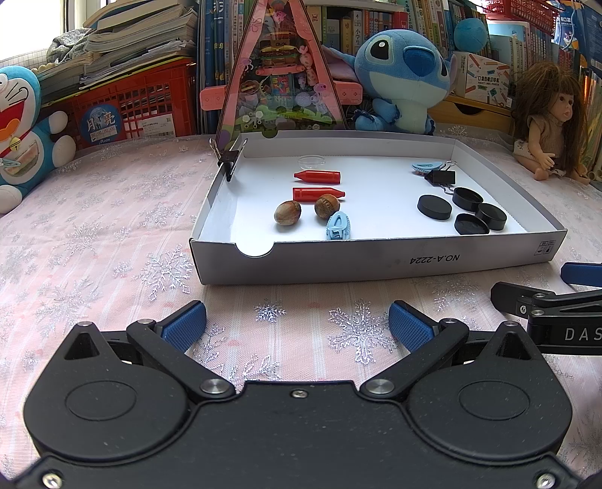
Jaw opening for the brown nut near (287, 214)? -> Close to 20 millimeters.
Range to the Stitch plush near (398, 67)? -> It's about 301 millimeters away.
